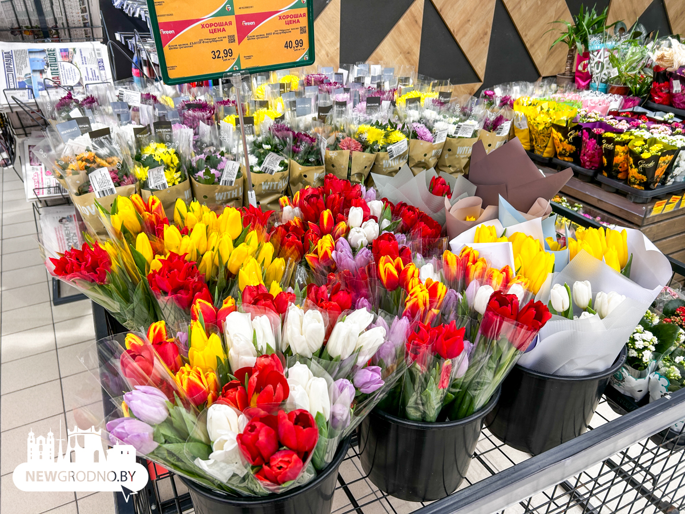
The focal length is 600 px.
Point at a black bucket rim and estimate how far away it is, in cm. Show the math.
Position in the image: (272, 497)
Endpoints: (188, 489), (342, 462)
Apparent size = sqrt((342 - 188)**2 + (489 - 462)**2) = 156 px
Actual size ~ 23.4 cm
Distance = focal length * actual size / apparent size = 600 * 23.4 / 156 = 90.0 cm
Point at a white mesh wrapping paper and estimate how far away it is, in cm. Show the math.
Position in the image: (592, 332)
Endpoints: (547, 373), (625, 277)
Apparent size = sqrt((625 - 547)**2 + (373 - 277)**2) = 124 px
Actual size ~ 22.8 cm
Distance = focal length * actual size / apparent size = 600 * 22.8 / 124 = 110.3 cm
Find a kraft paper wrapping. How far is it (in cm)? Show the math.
Position in the image: (92, 208)
Endpoints: (83, 219), (136, 184)
Apparent size = sqrt((136 - 83)**2 + (219 - 184)**2) = 64 px
Actual size ~ 16.8 cm
Distance = focal length * actual size / apparent size = 600 * 16.8 / 64 = 157.5 cm
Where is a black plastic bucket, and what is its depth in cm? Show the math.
Position in the image: (547, 407)
Endpoints: (487, 429), (624, 360)
Apparent size = sqrt((624 - 487)**2 + (429 - 360)**2) = 153 px
Actual size ~ 29.8 cm
Distance = focal length * actual size / apparent size = 600 * 29.8 / 153 = 116.9 cm
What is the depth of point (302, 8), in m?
1.60
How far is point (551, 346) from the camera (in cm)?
108.9
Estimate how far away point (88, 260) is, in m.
1.15
